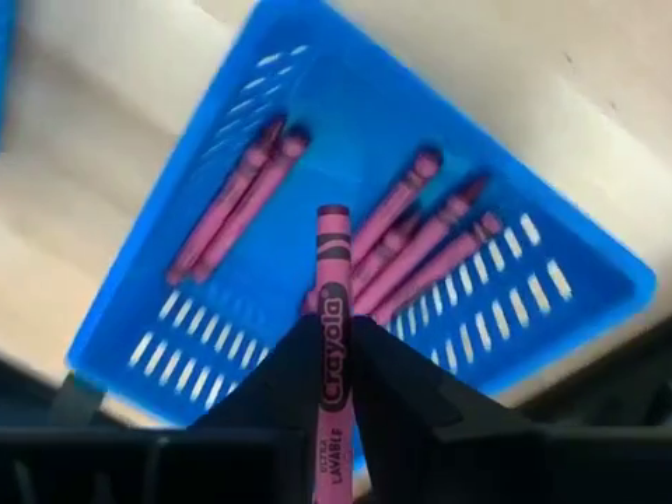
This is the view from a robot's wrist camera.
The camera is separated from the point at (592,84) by 14.2 cm.
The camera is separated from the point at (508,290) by 14.9 cm.
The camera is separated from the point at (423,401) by 6.7 cm.
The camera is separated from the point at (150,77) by 15.3 cm.
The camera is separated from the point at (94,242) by 19.8 cm.
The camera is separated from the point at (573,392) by 20.1 cm.
